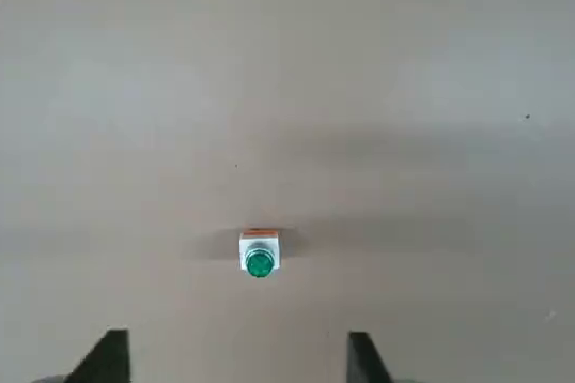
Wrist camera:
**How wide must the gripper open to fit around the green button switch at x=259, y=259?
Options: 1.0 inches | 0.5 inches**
1.0 inches

